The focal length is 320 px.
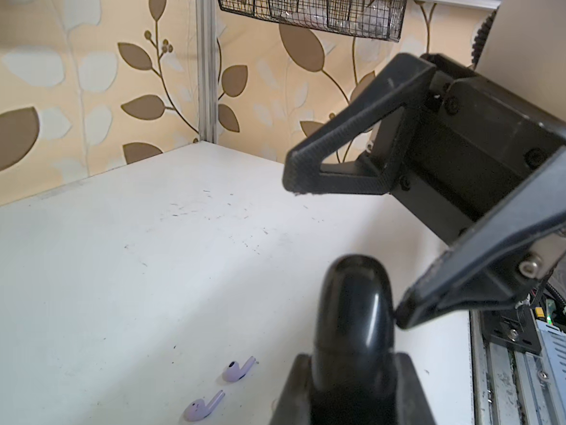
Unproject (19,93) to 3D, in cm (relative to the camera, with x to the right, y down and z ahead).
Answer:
(-40.0, -17.9, 59.8)

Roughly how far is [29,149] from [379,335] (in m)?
0.72

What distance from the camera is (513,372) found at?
0.34 metres

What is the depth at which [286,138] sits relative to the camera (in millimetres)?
879

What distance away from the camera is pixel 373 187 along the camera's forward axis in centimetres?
15.1

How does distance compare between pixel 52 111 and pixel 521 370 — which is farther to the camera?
pixel 52 111

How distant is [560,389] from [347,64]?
67.7cm

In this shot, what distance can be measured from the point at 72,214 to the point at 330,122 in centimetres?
57.6

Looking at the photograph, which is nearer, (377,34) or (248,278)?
(248,278)

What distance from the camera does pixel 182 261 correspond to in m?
0.49

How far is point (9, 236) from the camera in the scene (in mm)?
529

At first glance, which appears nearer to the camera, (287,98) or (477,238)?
(477,238)

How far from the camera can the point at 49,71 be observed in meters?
0.62

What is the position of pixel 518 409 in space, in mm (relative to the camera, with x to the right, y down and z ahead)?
(245, 194, 302)

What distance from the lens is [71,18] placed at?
620 mm

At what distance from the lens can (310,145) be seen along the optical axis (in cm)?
10.9

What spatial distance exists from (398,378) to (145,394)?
1.023ft

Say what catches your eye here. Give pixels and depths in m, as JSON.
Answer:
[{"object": "closed black charging case", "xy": [351, 325], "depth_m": 0.073}, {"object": "white table", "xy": [67, 300], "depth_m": 0.427}]
